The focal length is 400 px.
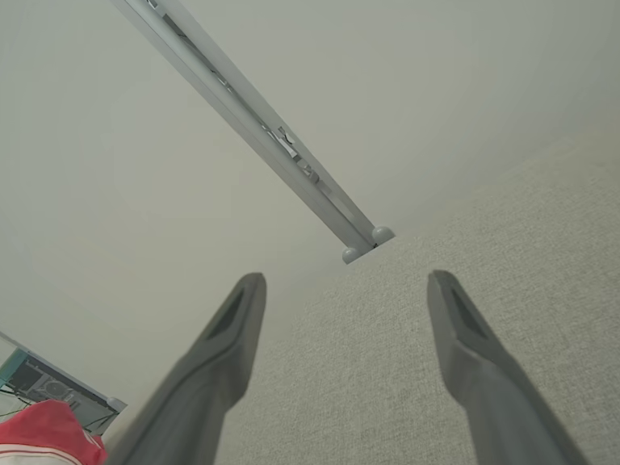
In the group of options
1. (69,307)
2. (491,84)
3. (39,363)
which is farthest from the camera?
(39,363)

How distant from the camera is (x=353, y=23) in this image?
0.587m

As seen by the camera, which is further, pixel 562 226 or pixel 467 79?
pixel 467 79

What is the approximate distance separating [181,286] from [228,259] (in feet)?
0.496

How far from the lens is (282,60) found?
2.090 feet

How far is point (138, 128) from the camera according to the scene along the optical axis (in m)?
0.734

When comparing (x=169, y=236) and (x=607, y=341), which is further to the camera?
(x=169, y=236)

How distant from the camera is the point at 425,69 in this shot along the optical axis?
60.0 centimetres

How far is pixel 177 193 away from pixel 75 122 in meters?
0.209

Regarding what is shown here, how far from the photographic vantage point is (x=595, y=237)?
0.233m

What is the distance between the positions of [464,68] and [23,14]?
27.16 inches

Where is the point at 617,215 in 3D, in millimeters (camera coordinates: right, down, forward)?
(193, -11, 234)

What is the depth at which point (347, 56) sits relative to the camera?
2.014 ft

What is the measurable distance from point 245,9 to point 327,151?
0.808 ft

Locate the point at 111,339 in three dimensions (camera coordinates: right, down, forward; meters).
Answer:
(-0.524, 0.285, 1.082)

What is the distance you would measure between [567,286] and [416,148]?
48.1 cm

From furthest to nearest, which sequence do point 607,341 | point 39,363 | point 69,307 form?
point 39,363 > point 69,307 > point 607,341

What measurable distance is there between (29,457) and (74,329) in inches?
27.81

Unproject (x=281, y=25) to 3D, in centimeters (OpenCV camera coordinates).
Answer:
(-4.2, -30.9, 61.0)

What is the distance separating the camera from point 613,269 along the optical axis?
0.685ft

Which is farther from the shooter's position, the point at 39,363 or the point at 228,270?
the point at 39,363

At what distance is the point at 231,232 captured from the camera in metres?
0.823

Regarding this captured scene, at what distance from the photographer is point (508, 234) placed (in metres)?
0.295
